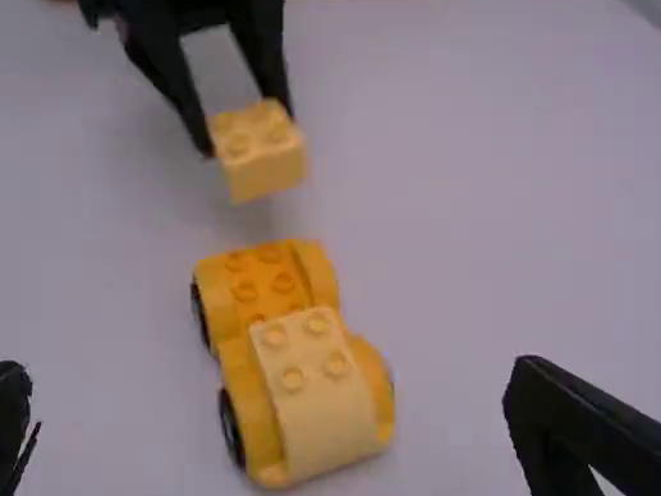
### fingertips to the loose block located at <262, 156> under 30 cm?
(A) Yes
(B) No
A

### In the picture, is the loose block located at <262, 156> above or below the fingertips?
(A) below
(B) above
B

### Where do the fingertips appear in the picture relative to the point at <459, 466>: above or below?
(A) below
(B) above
B

